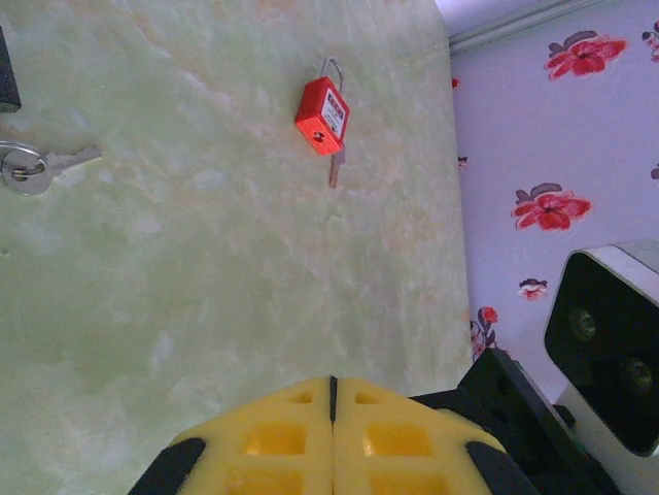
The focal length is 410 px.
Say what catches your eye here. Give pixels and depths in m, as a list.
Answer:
- red padlock (321,112): 0.297 m
- key (335,171): 0.343 m

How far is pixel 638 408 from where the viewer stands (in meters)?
0.10

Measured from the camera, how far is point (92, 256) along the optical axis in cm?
16.6

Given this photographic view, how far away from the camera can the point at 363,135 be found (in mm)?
404

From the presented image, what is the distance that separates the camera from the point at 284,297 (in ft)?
0.88

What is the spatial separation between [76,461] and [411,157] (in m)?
0.46

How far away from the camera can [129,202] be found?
18.2 centimetres

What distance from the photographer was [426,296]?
503 millimetres

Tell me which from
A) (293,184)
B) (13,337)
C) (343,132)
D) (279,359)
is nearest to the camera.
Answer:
(13,337)

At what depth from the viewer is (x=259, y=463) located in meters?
0.06

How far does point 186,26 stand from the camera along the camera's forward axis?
0.22 m

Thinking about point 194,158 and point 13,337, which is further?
point 194,158

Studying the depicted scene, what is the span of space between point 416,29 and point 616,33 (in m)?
0.36

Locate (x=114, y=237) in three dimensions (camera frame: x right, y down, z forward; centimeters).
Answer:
(-9.3, -0.4, 17.5)

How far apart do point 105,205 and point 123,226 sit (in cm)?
1.1

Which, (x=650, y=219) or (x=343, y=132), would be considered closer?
(x=343, y=132)

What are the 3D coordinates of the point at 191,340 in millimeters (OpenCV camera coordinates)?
(-69, 47, 202)

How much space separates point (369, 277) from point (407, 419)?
12.11 inches
